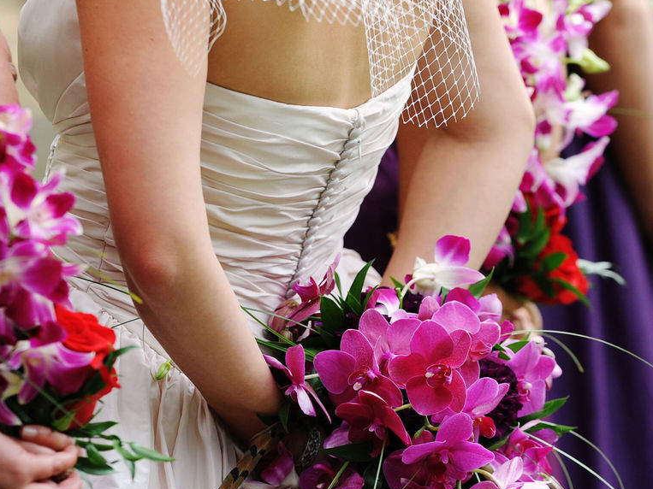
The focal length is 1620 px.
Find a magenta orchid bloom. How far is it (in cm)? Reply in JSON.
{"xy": [448, 453], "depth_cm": 154.9}
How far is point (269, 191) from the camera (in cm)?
169.9
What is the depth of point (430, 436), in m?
1.55
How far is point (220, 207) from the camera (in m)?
1.69
